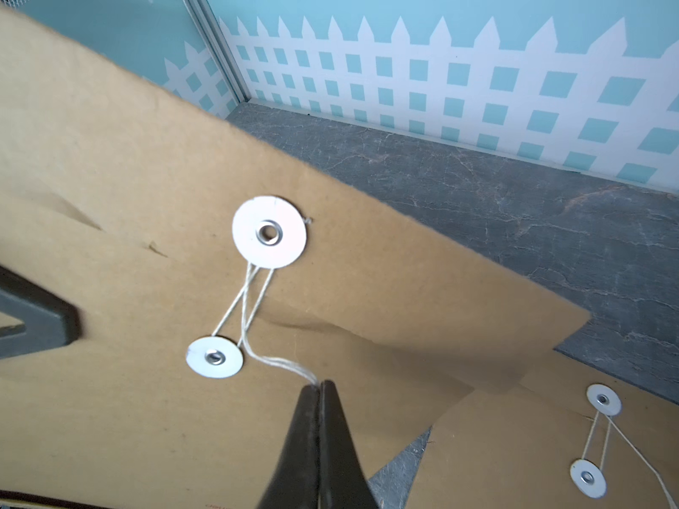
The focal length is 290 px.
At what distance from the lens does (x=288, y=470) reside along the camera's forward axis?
0.063 m

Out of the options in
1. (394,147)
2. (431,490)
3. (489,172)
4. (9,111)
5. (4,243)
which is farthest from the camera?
(394,147)

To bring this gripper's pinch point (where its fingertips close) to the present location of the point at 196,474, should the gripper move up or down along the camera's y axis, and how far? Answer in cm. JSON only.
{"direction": "down", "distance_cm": 6.8}

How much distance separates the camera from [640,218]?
0.364 metres

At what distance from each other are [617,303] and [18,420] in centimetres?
49.8

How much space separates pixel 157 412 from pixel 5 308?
0.230ft

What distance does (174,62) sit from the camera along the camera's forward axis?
0.579 meters

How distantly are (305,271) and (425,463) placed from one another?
0.288 meters

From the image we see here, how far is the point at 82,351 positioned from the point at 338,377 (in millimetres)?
106

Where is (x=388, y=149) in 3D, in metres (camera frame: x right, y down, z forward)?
(0.084, -0.174, 0.504)

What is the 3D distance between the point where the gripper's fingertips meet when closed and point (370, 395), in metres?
0.031

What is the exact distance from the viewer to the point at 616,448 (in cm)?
27.2

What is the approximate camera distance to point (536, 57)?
364 millimetres

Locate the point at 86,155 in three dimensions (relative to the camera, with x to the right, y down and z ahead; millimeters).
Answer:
(-65, -24, 68)

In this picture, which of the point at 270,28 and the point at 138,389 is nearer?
the point at 138,389

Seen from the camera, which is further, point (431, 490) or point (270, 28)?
point (270, 28)

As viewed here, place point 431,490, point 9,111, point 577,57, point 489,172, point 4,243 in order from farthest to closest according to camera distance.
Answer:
point 489,172 > point 577,57 > point 431,490 > point 4,243 > point 9,111

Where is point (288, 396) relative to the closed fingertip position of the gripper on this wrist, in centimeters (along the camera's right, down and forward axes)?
(-1.6, 0.9, 2.7)

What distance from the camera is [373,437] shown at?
13.3 cm

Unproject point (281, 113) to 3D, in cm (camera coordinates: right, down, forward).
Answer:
(-13.5, -30.2, 63.5)

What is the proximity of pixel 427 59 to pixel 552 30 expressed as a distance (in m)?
0.150

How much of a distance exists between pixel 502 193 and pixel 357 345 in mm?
397

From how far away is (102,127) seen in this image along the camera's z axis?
0.064 meters

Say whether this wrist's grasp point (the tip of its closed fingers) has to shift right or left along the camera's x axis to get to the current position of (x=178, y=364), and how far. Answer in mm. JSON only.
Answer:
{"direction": "left", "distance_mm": 59}

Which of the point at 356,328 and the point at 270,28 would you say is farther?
the point at 270,28

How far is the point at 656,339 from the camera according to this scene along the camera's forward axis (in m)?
0.307

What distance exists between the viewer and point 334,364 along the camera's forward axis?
0.111 metres
